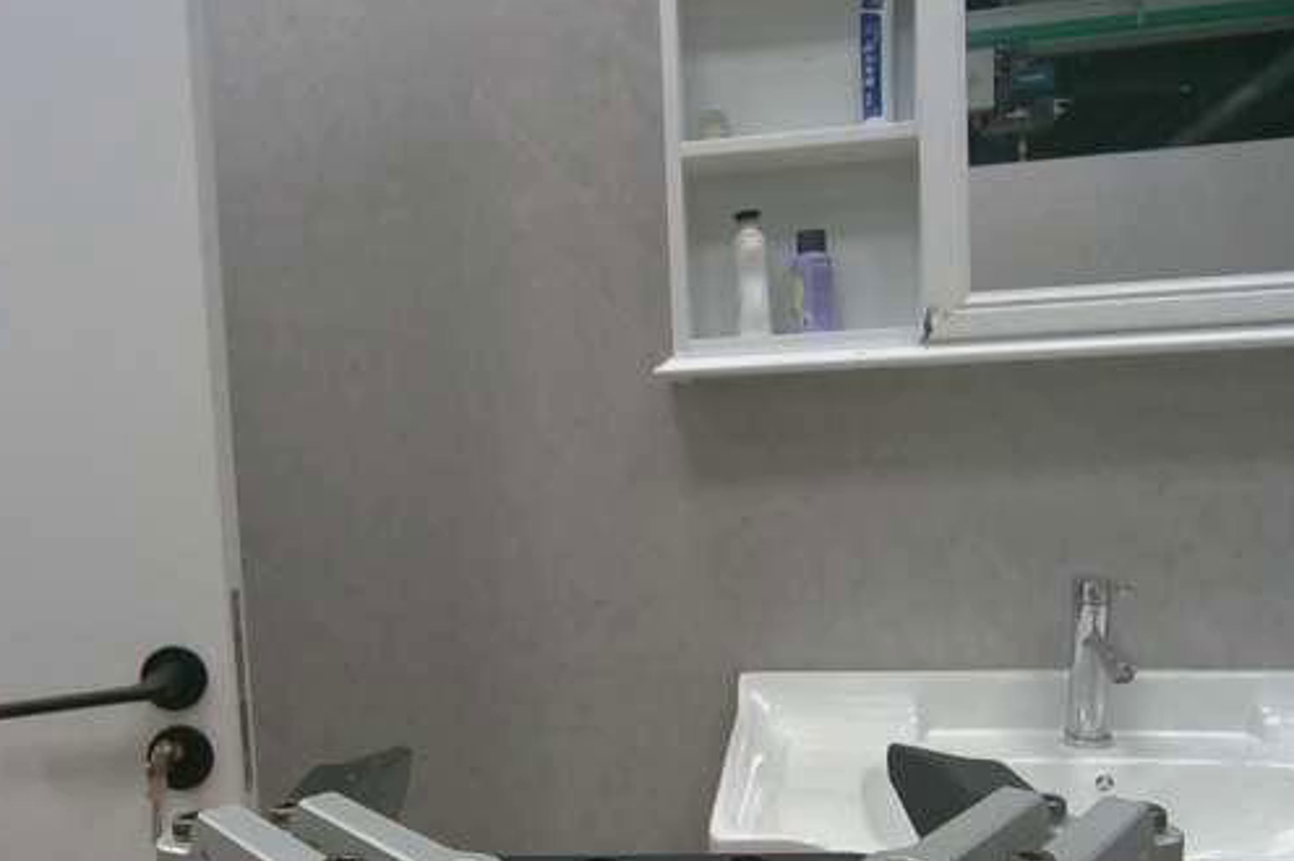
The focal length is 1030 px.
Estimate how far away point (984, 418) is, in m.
1.158
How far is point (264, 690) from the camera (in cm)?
135.1
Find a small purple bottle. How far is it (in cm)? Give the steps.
Location: (812, 267)
Edges: (806, 230), (817, 329)
Size in pixels = sqrt((817 - 806)**2 + (329 - 230)**2) = 100 px
True size ~ 10.9 cm
Depth = focal length * true size / size in pixels = 1030 * 10.9 / 100 = 112.3 cm
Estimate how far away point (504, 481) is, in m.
1.268
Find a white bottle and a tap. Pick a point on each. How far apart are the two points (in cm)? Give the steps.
White bottle: at (747, 241), depth ~ 112.2 cm
Tap: at (1102, 666), depth ~ 108.8 cm
Difference across the image ~ 59.5 cm
Depth difference = 112.2 - 108.8 = 3.4 cm
Total distance = sqrt(difference across the image**2 + depth difference**2) = sqrt(59.5**2 + 3.4**2) = 59.6 cm
